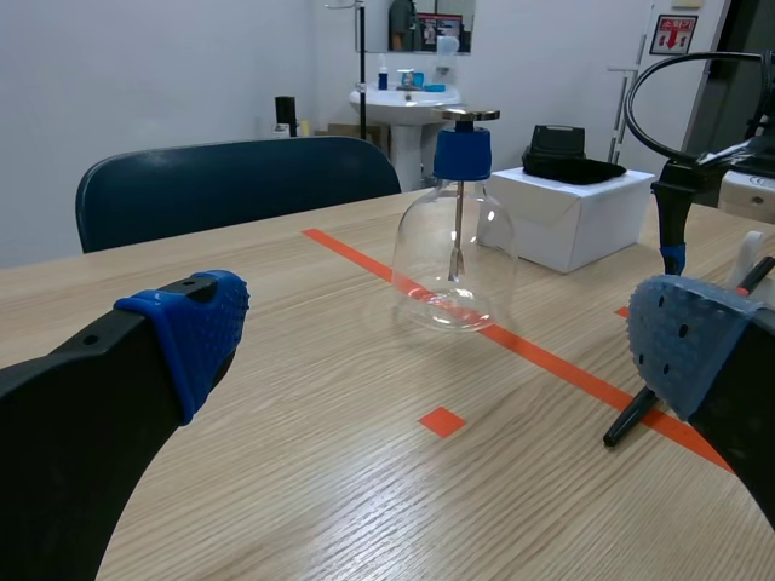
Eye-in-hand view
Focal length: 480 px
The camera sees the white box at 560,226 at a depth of 44.9 cm.
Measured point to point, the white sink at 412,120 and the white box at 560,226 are 207.5 cm apart.
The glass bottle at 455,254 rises 13.7 cm from the table.
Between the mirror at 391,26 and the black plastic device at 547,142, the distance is 100.5 cm.
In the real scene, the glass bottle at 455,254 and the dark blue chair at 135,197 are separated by 39.3 cm, point to point.
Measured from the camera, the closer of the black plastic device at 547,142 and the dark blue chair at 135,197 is the dark blue chair.
